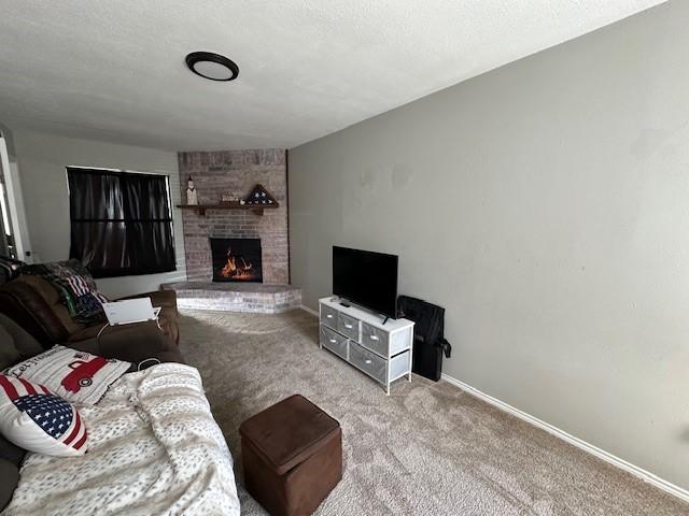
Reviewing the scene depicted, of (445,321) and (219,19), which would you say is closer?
(219,19)

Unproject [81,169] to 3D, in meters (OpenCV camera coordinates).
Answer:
(-3.41, -1.15, 3.69)

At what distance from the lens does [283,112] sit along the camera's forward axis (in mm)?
2674

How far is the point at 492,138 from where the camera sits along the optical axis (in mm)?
1963

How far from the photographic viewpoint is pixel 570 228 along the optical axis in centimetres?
168

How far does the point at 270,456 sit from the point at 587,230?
2.01 m

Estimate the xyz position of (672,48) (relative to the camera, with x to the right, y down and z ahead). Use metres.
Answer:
(1.53, -0.98, 1.33)

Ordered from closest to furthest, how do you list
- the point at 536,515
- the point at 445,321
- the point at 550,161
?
the point at 536,515, the point at 550,161, the point at 445,321

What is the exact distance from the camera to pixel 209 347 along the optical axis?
295cm

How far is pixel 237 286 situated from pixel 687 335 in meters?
4.36

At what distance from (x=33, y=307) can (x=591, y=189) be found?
3.59m

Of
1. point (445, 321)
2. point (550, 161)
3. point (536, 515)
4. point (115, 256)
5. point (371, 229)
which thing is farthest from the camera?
point (115, 256)

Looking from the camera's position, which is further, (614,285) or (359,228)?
(359,228)

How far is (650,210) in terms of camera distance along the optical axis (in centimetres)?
143

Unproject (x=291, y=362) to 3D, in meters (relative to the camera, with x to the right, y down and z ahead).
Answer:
(-0.50, 0.99, 2.67)

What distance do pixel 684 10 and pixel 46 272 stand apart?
14.3ft

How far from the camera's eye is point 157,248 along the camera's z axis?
4.30 m

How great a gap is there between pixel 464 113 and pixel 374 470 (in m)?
2.41

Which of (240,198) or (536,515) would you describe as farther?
(240,198)

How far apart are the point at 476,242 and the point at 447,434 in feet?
4.33

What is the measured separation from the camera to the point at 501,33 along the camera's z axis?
5.04 feet

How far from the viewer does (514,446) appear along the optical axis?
171cm

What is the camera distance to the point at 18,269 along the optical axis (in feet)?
7.79
